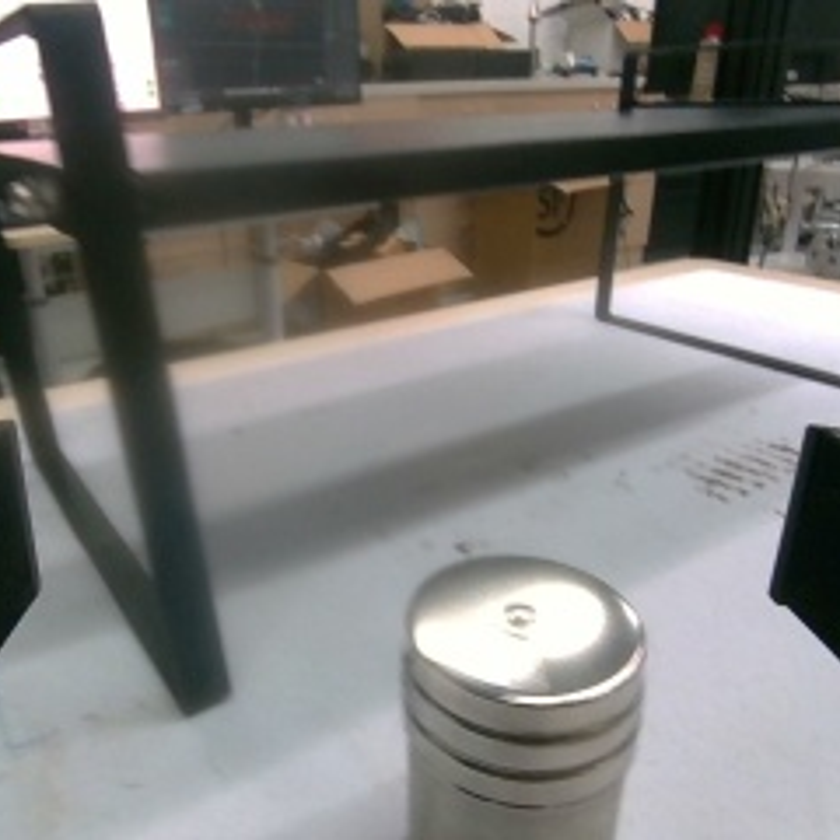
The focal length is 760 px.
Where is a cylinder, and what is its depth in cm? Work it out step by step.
Pixel: (526, 701)
Endpoints: (404, 698), (642, 698)
Span in pixels = 642 - 404 = 238 px
Actual span ~ 3.9 cm
Distance = focal length * actual span / span in pixels = 760 * 3.9 / 238 = 12.5 cm
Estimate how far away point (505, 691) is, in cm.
11.8
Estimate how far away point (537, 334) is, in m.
0.53
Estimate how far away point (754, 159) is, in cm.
27.4
